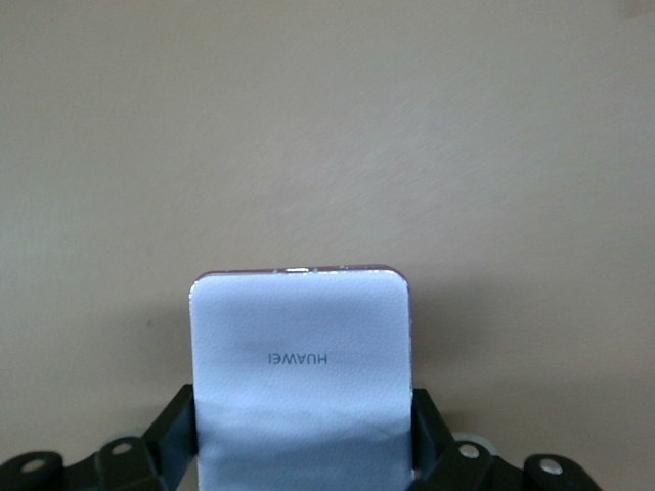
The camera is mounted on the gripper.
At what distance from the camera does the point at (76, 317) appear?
17.1 cm.
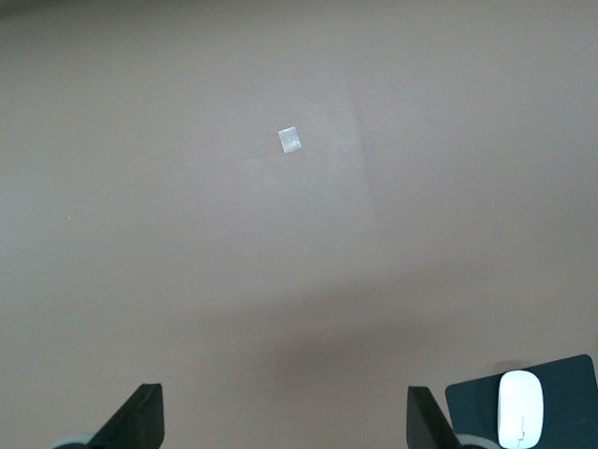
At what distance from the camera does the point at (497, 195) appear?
54.4 cm.
